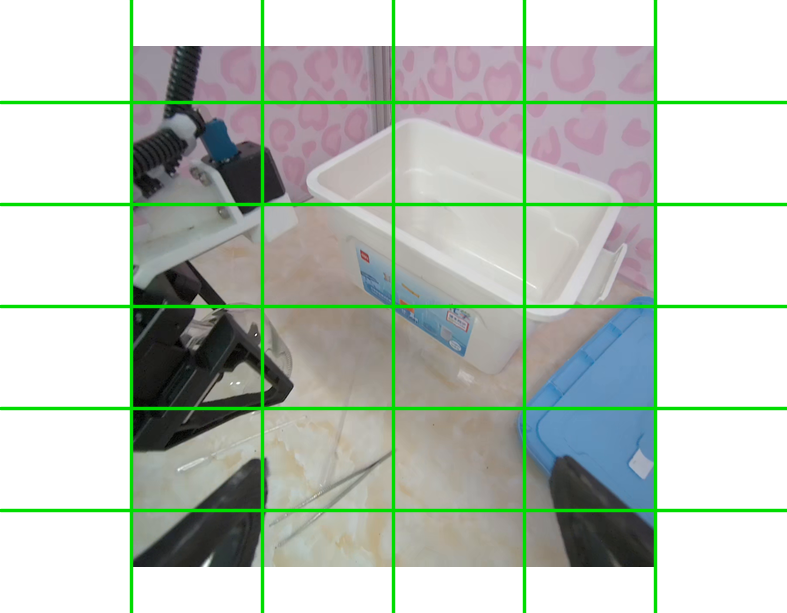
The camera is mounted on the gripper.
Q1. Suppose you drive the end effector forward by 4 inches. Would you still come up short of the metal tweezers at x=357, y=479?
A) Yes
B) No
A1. A) Yes

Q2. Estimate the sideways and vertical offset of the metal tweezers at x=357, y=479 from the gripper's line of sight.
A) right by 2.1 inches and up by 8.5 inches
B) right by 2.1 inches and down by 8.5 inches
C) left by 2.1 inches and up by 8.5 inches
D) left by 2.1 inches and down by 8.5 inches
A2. D) left by 2.1 inches and down by 8.5 inches

